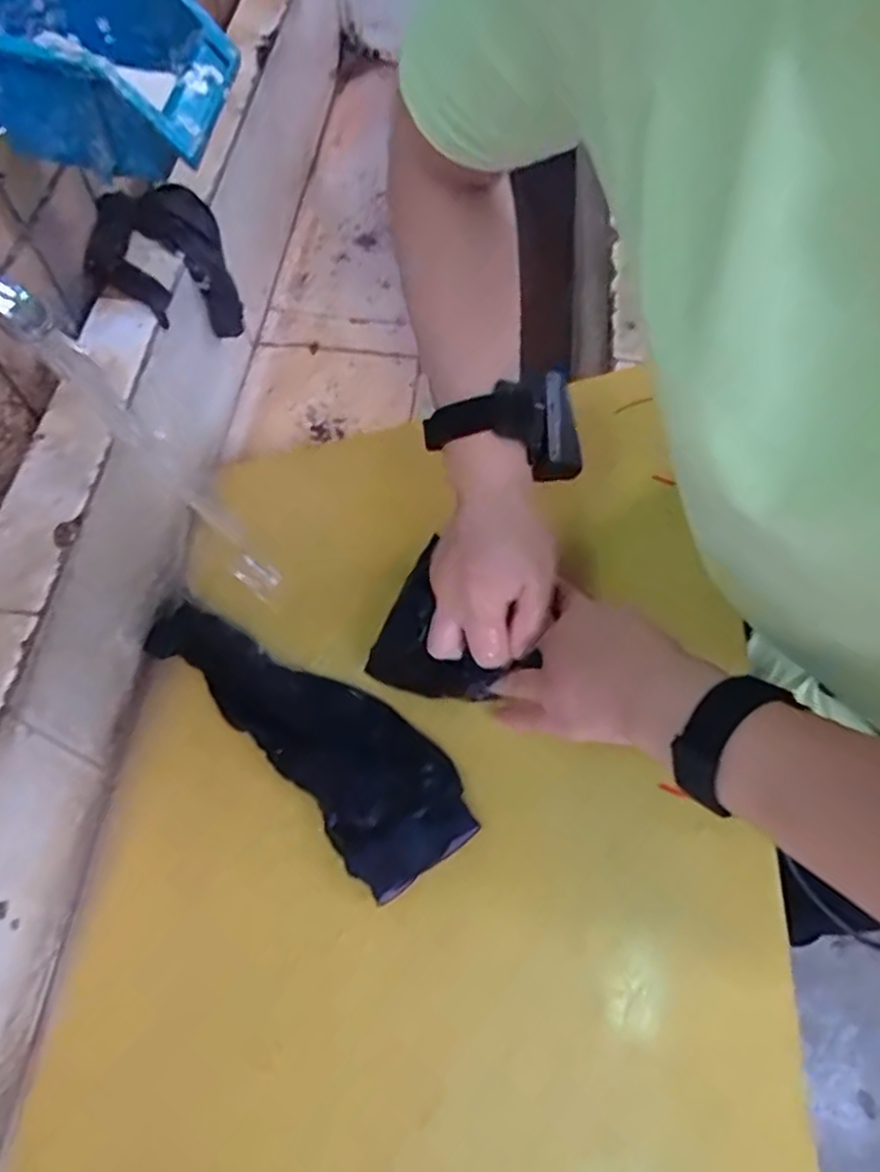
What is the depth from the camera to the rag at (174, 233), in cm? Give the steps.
Edge pixels: (83, 261), (225, 261)
True size across the view ~ 13.1 cm
Size in pixels = 225 - 83 = 142 px
Focal length ~ 700 px
Distance from the camera = focal length * true size / size in pixels = 700 * 13.1 / 142 = 64.6 cm
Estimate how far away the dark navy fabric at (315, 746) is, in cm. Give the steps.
Edge pixels: (178, 599), (427, 871)
True size across the view ~ 28.3 cm
Size in pixels = sqrt((427 - 178)**2 + (871 - 599)**2) = 369 px
Distance from the camera = focal length * true size / size in pixels = 700 * 28.3 / 369 = 53.7 cm
